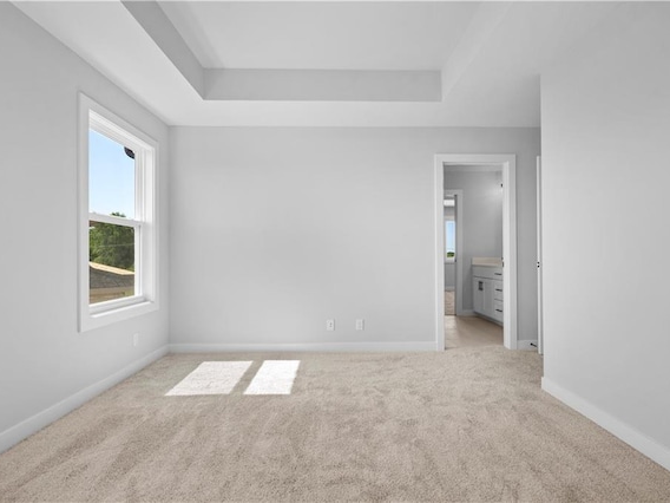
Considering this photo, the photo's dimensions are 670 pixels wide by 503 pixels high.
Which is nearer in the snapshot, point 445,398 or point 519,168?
point 445,398

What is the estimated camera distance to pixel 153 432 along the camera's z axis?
7.29ft

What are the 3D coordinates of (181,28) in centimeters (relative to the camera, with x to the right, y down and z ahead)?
(-113, -164, 278)

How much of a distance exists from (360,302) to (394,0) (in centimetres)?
275

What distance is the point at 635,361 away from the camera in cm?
198

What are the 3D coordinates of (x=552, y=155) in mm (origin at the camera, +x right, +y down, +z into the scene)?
(1609, -709, 2718)

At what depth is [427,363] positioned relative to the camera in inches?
141

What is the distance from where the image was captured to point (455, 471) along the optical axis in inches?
70.0

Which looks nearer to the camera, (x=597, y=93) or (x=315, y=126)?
(x=597, y=93)

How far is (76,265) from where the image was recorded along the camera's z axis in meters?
2.60

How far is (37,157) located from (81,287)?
887 millimetres

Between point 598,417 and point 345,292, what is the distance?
96.0 inches

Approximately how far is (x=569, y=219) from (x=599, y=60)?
3.21 ft

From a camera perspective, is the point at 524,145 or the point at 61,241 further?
the point at 524,145

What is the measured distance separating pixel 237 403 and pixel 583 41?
3.32 metres

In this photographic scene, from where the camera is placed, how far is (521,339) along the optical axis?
405 cm

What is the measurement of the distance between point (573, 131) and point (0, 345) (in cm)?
366

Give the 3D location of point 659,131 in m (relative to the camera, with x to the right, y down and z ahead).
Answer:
(1.61, -0.59, 1.81)

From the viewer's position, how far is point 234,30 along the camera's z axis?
9.20ft

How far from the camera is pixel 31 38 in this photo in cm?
222

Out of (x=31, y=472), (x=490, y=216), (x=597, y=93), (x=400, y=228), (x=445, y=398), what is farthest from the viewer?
(x=490, y=216)

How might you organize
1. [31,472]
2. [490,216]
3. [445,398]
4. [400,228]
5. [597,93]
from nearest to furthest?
[31,472] → [597,93] → [445,398] → [400,228] → [490,216]

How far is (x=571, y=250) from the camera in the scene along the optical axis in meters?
2.50
